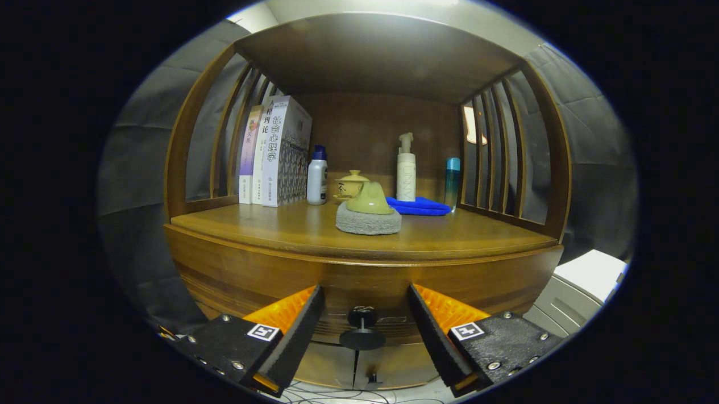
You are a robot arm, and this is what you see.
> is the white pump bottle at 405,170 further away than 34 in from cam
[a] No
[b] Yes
[a]
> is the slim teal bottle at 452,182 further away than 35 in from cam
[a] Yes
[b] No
[b]
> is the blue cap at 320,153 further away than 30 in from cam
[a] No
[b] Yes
[a]
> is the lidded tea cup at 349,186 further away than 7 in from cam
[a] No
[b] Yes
[b]
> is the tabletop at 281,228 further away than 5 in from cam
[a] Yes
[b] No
[a]
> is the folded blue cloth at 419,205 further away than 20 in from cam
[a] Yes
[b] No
[b]
